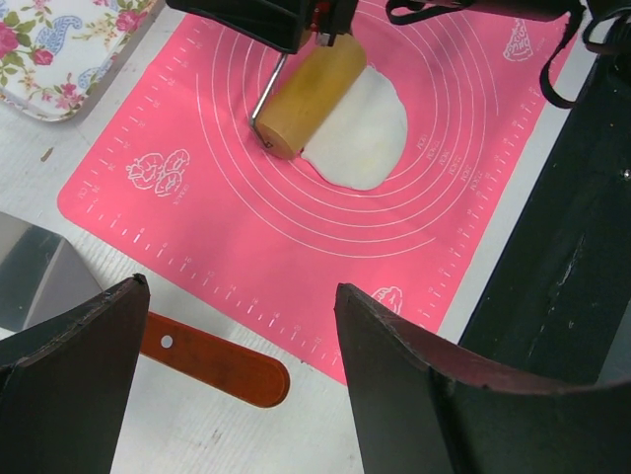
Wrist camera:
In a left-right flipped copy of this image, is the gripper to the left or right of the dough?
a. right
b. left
a
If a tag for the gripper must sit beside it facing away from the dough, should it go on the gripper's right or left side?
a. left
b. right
a
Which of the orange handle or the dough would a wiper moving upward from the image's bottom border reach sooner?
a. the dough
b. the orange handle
b
